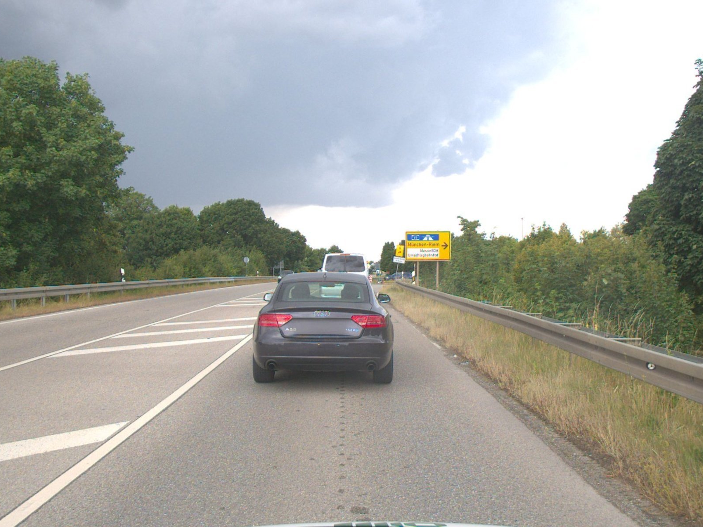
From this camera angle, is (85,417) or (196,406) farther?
(196,406)

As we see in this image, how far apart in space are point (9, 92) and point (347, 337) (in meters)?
24.1

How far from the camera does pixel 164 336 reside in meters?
15.0

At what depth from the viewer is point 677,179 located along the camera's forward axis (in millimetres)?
16100

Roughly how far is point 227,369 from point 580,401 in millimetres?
5428

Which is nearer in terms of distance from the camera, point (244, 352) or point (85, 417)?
point (85, 417)

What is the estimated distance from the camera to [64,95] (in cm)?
2892

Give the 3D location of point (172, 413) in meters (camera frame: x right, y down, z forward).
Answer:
(-1.84, 1.47, 7.32)

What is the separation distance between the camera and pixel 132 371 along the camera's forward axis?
32.8 feet

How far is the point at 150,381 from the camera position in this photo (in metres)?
9.24

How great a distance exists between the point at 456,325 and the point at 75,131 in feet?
74.6

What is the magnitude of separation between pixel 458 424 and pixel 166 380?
4.22 meters

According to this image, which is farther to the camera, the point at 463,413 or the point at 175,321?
the point at 175,321

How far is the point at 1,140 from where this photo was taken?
87.0 ft

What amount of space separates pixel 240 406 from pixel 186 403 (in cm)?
62

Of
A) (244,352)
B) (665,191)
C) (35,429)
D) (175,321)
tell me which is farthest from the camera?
(175,321)

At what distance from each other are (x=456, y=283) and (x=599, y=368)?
20.9 m

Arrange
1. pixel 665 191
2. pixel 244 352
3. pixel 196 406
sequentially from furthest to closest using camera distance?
pixel 665 191
pixel 244 352
pixel 196 406

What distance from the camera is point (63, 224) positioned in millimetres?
29693

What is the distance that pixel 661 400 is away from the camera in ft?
21.9

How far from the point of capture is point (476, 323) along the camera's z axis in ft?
49.5

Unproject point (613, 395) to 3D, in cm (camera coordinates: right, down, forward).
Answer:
(255, 122, 691)

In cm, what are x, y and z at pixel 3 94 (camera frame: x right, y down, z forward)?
(-1301, -603, 2651)
